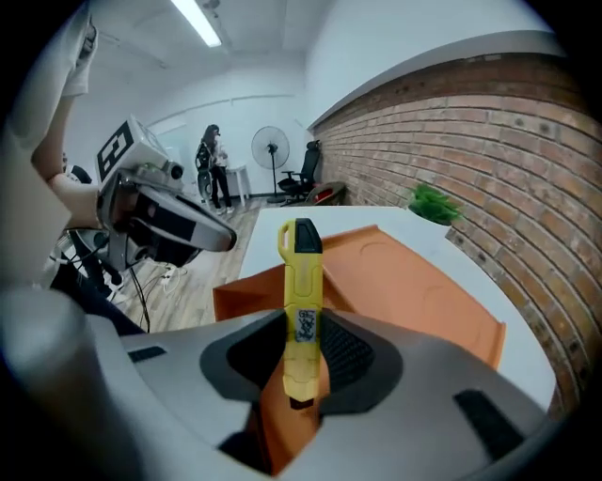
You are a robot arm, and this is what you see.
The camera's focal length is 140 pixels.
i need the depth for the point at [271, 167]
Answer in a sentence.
The distance between the lens and the point at [271, 167] is 265.5 cm.

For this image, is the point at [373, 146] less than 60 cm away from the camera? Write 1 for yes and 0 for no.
0

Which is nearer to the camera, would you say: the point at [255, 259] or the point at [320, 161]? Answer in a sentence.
The point at [255, 259] and the point at [320, 161] differ in depth, and the closer of them is the point at [255, 259].

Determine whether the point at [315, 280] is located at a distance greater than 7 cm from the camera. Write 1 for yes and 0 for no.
1

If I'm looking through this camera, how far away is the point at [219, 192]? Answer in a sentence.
The distance from the camera to the point at [219, 192] is 244.7 cm.

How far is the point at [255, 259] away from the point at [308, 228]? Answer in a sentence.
The straight-line distance between the point at [255, 259] and the point at [308, 228] is 20.4 cm.

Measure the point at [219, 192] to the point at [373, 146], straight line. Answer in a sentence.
Between the point at [219, 192] and the point at [373, 146], the distance is 267.7 cm.

